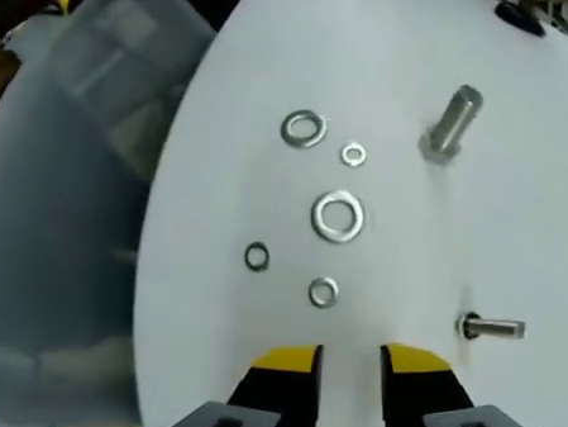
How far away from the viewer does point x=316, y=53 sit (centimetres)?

23.4 centimetres

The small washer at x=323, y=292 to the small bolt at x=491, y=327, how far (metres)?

0.106 metres

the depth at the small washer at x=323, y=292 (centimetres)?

16.1 centimetres

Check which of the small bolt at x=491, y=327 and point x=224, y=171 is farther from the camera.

point x=224, y=171

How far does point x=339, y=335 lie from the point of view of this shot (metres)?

0.151 metres

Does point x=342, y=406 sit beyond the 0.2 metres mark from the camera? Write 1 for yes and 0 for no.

0

